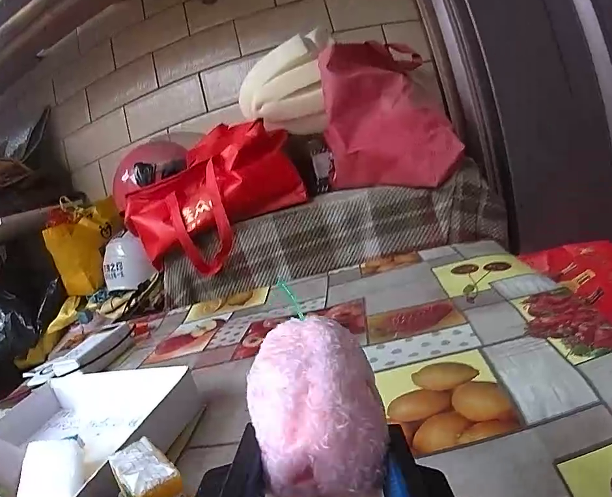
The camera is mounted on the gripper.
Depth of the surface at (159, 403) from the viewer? ~30.7cm
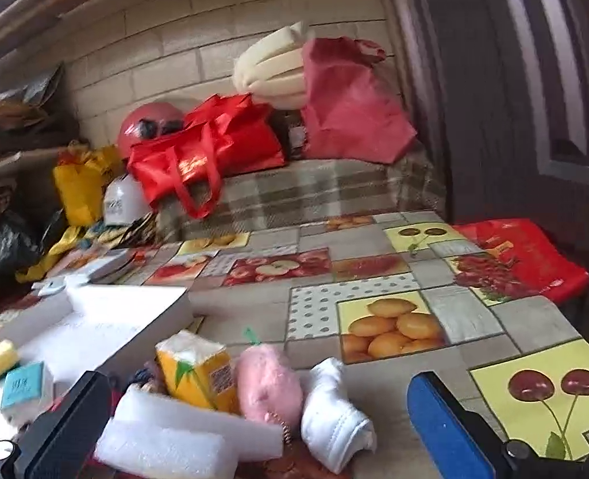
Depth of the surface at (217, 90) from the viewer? ~113.6cm
